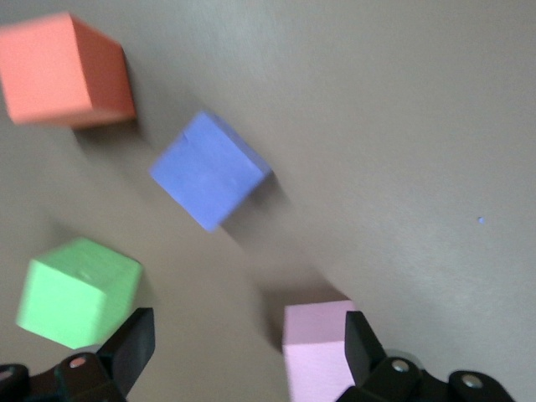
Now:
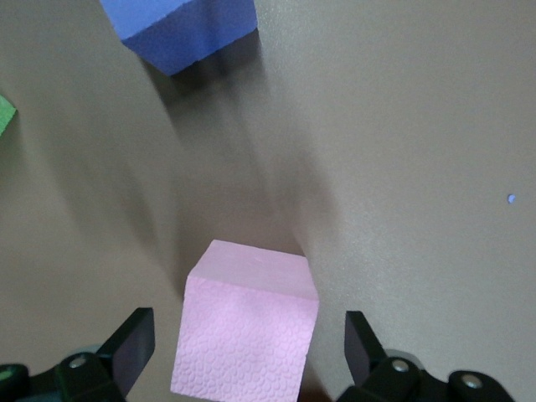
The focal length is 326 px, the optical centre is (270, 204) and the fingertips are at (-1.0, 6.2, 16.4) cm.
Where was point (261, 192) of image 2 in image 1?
[305, 263]
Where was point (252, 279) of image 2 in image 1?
[321, 334]
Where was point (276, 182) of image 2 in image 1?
[313, 253]
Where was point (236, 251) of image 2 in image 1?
[304, 312]
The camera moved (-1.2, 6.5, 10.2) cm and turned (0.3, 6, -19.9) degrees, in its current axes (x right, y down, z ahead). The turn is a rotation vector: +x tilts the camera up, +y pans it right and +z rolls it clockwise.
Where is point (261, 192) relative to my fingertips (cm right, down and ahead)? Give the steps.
Match in image 1: (305, 263)
Lens distortion: small
Without the rotation = (305, 263) rotated by (-0.3, -6, 19.9) degrees = (249, 267)
Parallax in y = 267 - 192 = 75 px
Pixels from centre = 267 - 204 = 63 px
Depth = (focal length * move down - pixels from centre * move ahead) / parallax = (326 * 6.5 - 63 * 10.2) / 75 = (2119 - 642.6) / 75 = 1476.4 / 75 = 19.7 cm
Right of the camera = (x - centre x) * depth / focal length = (261 - 270) * 19.7 / 326 = -0.5 cm
Down from the camera = (y - centre y) * depth / focal length = (192 - 204) * 19.7 / 326 = -0.7 cm
Offset = (right, down, depth) - fingertips = (-0.5, -0.7, 19.7) - (-1.0, 6.2, 16.4) = (0.5, -6.9, 3.3) cm
If I closed now, would that point be between the fingertips? no
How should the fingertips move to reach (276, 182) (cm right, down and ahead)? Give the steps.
Match in image 1: (313, 253)
Lens distortion: small
Without the rotation = (313, 253) rotated by (-0.3, -6, 19.9) degrees = (260, 260)
Parallax in y = 260 - 182 = 78 px
Pixels from centre = 260 - 204 = 56 px
Depth = (focal length * move down - pixels from centre * move ahead) / parallax = (326 * 6.5 - 56 * 10.2) / 78 = (2119 - 571.2) / 78 = 1547.8 / 78 = 19.8 cm
Right of the camera = (x - centre x) * depth / focal length = (276 - 270) * 19.8 / 326 = 0.4 cm
Down from the camera = (y - centre y) * depth / focal length = (182 - 204) * 19.8 / 326 = -1.3 cm
Offset = (right, down, depth) - fingertips = (0.4, -1.3, 19.8) - (-1.0, 6.2, 16.4) = (1.4, -7.5, 3.4) cm
If I closed now, would that point be between the fingertips? no
